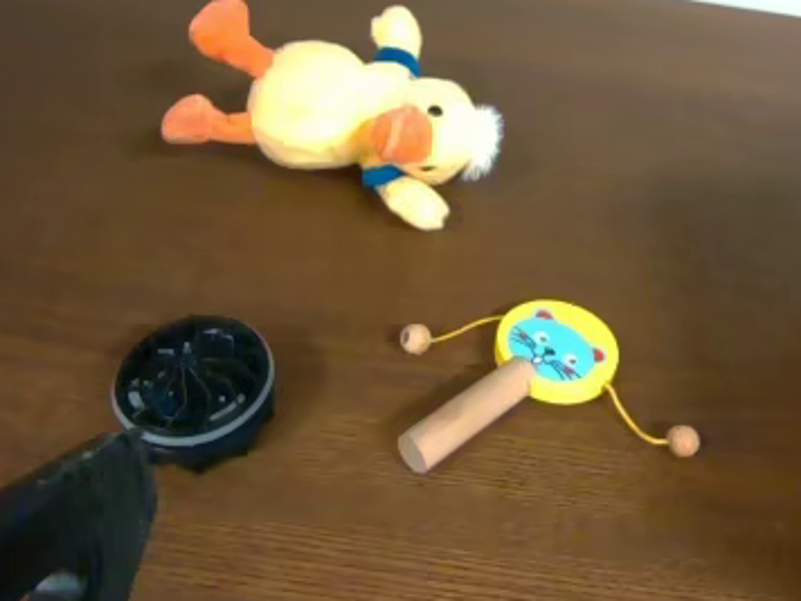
Lateral offset direction of the yellow plush duck at (343, 113) relative to the TCP: left or right?
Left
Please report the distance between the fingertips and the wooden handle at (451, 424). A rough figure will do.
About 6 inches
Robot, how far forward along the tool axis is the yellow plush duck at (343, 113) from your fingertips? A rough figure will do.
About 10 inches
